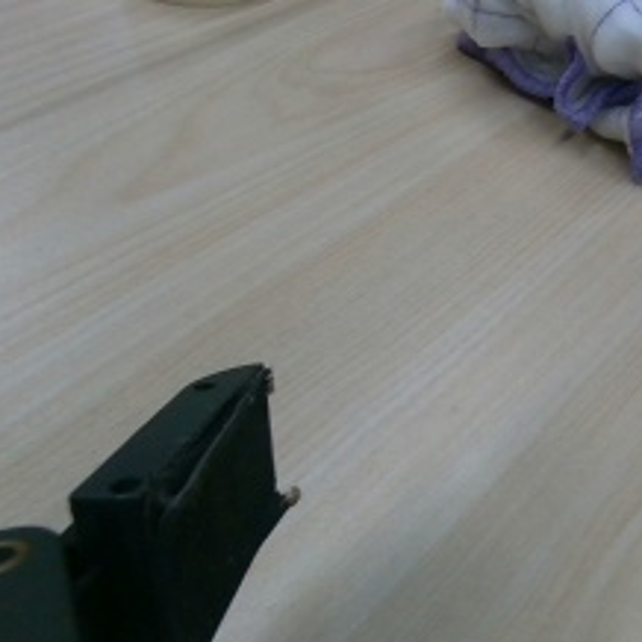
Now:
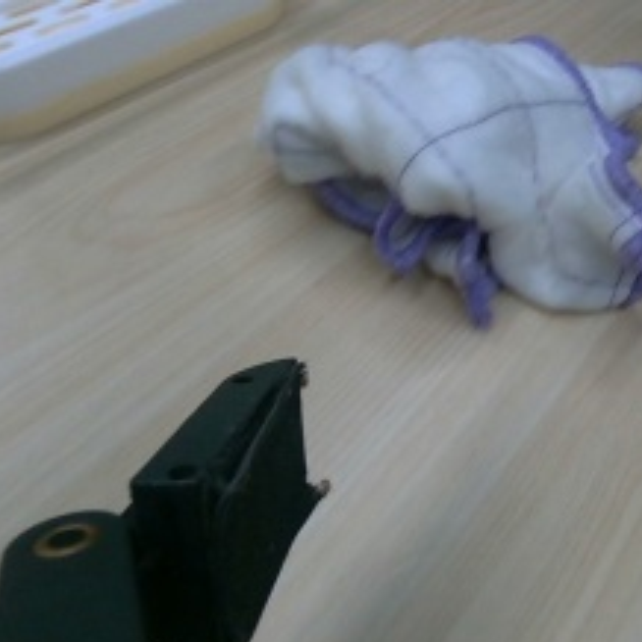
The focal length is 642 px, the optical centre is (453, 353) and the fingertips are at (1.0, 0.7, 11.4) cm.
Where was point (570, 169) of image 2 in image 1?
out of view
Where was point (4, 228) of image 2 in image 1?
[225, 70]
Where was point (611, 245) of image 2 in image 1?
out of view
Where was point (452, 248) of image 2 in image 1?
[622, 110]
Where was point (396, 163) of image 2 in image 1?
[591, 17]
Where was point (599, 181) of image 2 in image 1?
out of view
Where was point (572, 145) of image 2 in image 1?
out of view
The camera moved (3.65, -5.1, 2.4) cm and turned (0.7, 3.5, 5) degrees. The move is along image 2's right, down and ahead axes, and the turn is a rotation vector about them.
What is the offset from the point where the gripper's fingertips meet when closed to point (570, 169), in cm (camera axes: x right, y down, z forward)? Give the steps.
Same point in image 1: out of view, so can't triangulate
Depth ≈ 20.0 cm
Right of the camera = (x - centre x) × depth / focal length = (570 - 453) × 20.0 / 642 = 3.6 cm
Down from the camera = (y - centre y) × depth / focal length = (169 - 353) × 20.0 / 642 = -5.7 cm
From the fingertips = (right, down, depth) - fingertips = (3.6, -5.7, 20.0) - (1.0, 0.7, 11.4) = (2.6, -6.4, 8.6) cm
If I closed now, would that point be between the fingertips? no
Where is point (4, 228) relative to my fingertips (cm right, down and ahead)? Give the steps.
Same point in image 1: (225, 70)
Lens distortion: small
With the camera's turn undone = (225, 70) rotated by (-0.7, -3.5, -5) degrees = (157, 95)
Parallax in x = 157 - 4 = 153 px
Pixels from centre = 157 - 453 = -296 px
Depth = (focal length × move right - pixels from centre × move ahead) / parallax = (642 × 3.65 - (-296) × 2.4) / 153 = (2343.3 - (-710.4)) / 153 = 3053.7 / 153 = 20.0 cm
Right of the camera ≈ -14.2 cm
Down from the camera ≈ -3.9 cm
From the fingertips = (right, down, depth) - fingertips = (-14.2, -3.9, 20.0) - (1.0, 0.7, 11.4) = (-15.2, -4.6, 8.6) cm
If I closed now, would that point be between the fingertips? no
